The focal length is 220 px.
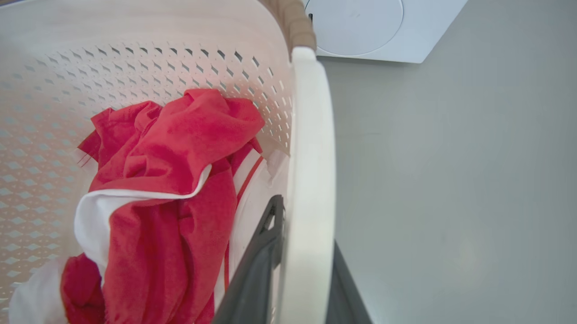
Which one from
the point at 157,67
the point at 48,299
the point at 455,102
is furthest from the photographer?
the point at 455,102

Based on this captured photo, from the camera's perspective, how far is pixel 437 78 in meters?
0.207

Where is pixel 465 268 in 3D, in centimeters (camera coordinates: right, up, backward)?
(14.0, -8.3, -16.8)

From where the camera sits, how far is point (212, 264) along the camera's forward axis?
149mm

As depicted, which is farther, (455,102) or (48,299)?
(455,102)

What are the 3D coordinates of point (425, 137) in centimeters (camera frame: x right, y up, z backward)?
(12.4, 2.3, -19.6)

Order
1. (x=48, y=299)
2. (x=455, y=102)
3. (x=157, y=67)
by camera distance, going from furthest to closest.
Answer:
(x=455, y=102), (x=157, y=67), (x=48, y=299)

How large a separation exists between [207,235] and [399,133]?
182 mm

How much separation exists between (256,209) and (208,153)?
5.9cm

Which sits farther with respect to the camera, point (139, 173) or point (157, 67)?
point (157, 67)

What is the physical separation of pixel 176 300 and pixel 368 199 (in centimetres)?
16.3

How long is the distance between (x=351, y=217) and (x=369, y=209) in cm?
1.7

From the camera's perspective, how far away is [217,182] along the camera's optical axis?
151 millimetres

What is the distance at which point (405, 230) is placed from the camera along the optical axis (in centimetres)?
18.2

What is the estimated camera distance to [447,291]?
166 mm

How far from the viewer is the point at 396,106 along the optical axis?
0.208 meters

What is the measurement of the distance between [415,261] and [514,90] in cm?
18.5

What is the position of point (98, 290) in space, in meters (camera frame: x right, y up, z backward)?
(-0.130, -0.087, -0.144)

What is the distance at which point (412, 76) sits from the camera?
21.1 centimetres

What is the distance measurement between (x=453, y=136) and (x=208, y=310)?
0.244 m

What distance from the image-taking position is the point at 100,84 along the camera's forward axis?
0.617 ft

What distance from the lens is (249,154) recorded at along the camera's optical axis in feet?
0.582

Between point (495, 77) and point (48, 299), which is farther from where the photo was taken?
point (495, 77)
